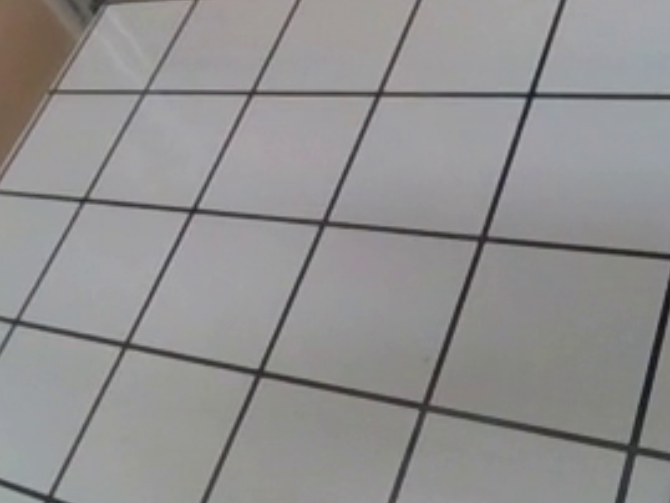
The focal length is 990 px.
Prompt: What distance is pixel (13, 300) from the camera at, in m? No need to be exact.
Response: 0.66m

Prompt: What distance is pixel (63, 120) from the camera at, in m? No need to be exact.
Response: 0.75m

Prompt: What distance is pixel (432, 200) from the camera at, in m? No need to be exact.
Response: 0.56m

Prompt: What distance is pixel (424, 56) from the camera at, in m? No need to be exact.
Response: 0.63m

